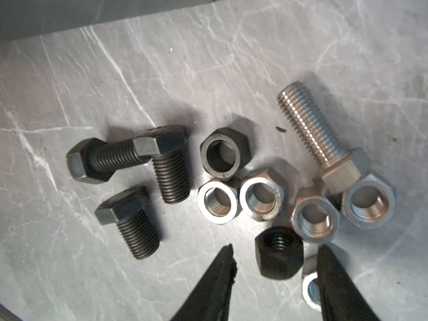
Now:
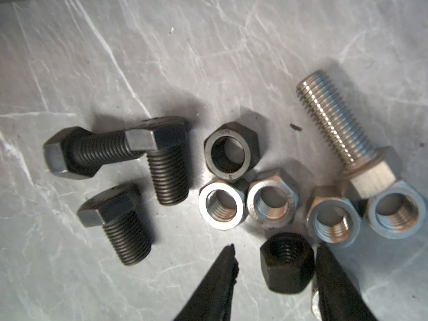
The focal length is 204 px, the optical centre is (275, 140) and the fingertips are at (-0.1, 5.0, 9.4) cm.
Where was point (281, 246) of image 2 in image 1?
[272, 237]
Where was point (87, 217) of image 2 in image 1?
[103, 215]
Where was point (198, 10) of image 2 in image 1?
[192, 31]
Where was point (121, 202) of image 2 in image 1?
[132, 202]
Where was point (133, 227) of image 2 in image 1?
[143, 224]
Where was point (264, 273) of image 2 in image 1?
[259, 264]
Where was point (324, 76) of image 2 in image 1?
[300, 86]
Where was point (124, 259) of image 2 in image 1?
[136, 254]
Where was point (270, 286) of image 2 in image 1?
[264, 273]
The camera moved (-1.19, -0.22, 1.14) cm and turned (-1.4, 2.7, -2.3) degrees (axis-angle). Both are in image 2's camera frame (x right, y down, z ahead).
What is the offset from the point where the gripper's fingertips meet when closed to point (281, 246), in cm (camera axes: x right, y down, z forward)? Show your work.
Match in image 1: (272, 237)
Lens distortion: small
Corrected for the turn = (272, 237) rotated by (1.4, -2.7, 2.3) degrees = (259, 231)
Disparity in x = 259 - 281 = -22 px
Pixels from centre = 259 - 275 = -16 px
Depth = (focal length * move right - pixels from centre * move ahead) / disparity = (204 * (-1.19) - (-16) * 1.14) / (-22) = (-242.76 - (-18.24)) / (-22) = -224.52 / (-22) = 10.2 cm
Right of the camera ≈ 0.3 cm
Down from the camera ≈ 5.0 cm
Offset = (right, down, depth) - fingertips = (0.3, 5.0, 10.2) - (-0.1, 5.0, 9.4) = (0.4, 0.0, 0.8) cm
Between the fingers? maybe
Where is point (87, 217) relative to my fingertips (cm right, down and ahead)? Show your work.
Match in image 1: (103, 215)
Lens distortion: small
Corrected for the turn = (103, 215) rotated by (1.4, -2.7, 2.3) degrees = (85, 205)
Disparity in y = 205 - 217 = -12 px
Pixels from centre = 205 - 140 = 65 px
Depth = (focal length * move down - pixels from centre * move ahead) / disparity = (204 * (-0.22) - 65 * 1.14) / (-12) = (-44.88 - 74.1) / (-12) = -118.98 / (-12) = 9.9 cm
Right of the camera ≈ -9.1 cm
Down from the camera ≈ 3.5 cm
Offset = (right, down, depth) - fingertips = (-9.1, 3.5, 9.9) - (-0.1, 5.0, 9.4) = (-9.0, -1.5, 0.5) cm
Between the fingers? no
